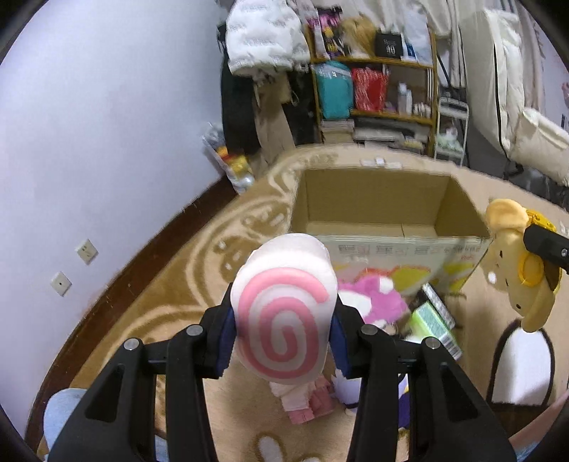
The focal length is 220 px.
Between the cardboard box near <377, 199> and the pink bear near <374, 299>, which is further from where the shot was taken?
Looks like the cardboard box.
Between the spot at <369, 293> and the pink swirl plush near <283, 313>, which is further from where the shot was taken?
Looks like the spot at <369, 293>.
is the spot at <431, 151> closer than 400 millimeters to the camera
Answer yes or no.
No.
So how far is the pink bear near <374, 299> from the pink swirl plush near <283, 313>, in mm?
They're about 163 millimeters apart.
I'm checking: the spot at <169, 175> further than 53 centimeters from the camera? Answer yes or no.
Yes.
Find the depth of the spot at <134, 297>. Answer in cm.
It's about 89.0 centimeters away.
